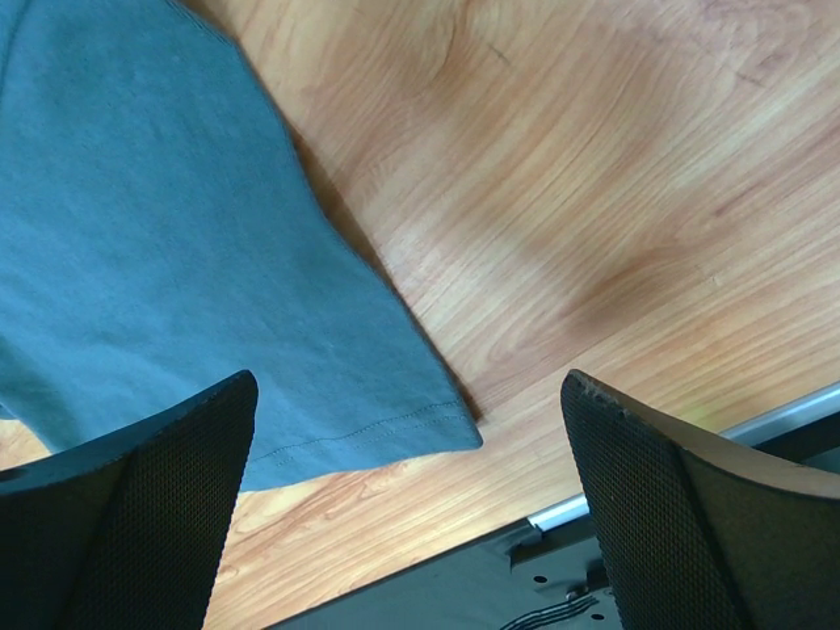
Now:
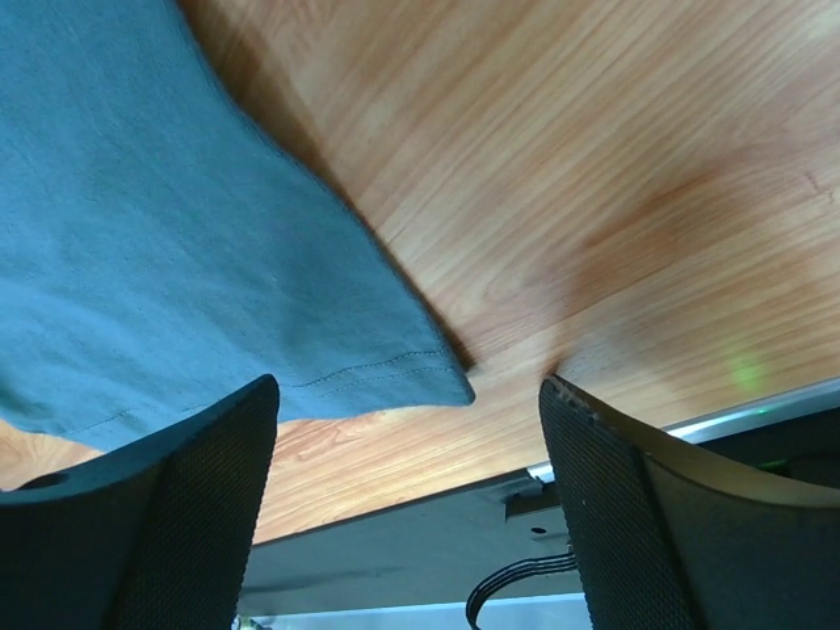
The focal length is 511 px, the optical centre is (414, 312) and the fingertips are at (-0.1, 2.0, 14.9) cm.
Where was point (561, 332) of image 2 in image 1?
[547, 385]
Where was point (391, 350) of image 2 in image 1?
[416, 403]
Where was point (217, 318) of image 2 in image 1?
[280, 379]
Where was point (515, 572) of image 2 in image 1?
[522, 625]
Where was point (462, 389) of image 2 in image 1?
[473, 434]
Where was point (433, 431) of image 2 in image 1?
[447, 482]
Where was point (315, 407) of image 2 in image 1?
[349, 459]
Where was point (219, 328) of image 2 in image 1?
[280, 388]
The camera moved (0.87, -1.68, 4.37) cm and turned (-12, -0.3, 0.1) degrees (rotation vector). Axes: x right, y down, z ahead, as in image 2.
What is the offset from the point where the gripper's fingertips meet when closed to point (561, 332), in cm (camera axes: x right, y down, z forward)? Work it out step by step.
In image 1: (547, 385)
Lens distortion: small
With the camera's turn undone = (547, 385) rotated by (12, 0.3, -0.1) degrees = (549, 277)
Shift in y = 277 − 332 = -55 px
Pixels from centre = 277 − 312 = -35 px
Depth = (focal length × move down − pixels from centre × move ahead) / shift = (511 × (-1.68) − (-35) × 4.37) / (-55) = (-858.48 − (-152.95)) / (-55) = -705.53 / (-55) = 12.8 cm
Right of the camera = (x − centre x) × depth / focal length = (561 − 414) × 12.8 / 511 = 3.7 cm
Down from the camera = (y − centre y) × depth / focal length = (332 − 312) × 12.8 / 511 = 0.5 cm
From the fingertips = (right, down, depth) − fingertips = (3.7, 0.5, 12.8) − (-0.1, 2.0, 14.9) = (3.8, -1.5, -2.1) cm
Would the fingertips close on that exact spot? no
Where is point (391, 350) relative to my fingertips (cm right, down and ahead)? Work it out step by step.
In image 1: (416, 403)
Lens distortion: small
With the camera's turn undone = (416, 403) rotated by (12, 0.3, -0.1) degrees = (419, 295)
Shift in y = 295 − 350 = -55 px
Pixels from centre = 295 − 312 = -17 px
Depth = (focal length × move down − pixels from centre × move ahead) / shift = (511 × (-1.68) − (-17) × 4.37) / (-55) = (-858.48 − (-74.29)) / (-55) = -784.19 / (-55) = 14.3 cm
Right of the camera = (x − centre x) × depth / focal length = (391 − 414) × 14.3 / 511 = -0.6 cm
Down from the camera = (y − centre y) × depth / focal length = (350 − 312) × 14.3 / 511 = 1.1 cm
From the fingertips = (right, down, depth) − fingertips = (-0.6, 1.1, 14.3) − (-0.1, 2.0, 14.9) = (-0.5, -0.9, -0.6) cm
Would the fingertips close on that exact spot? maybe
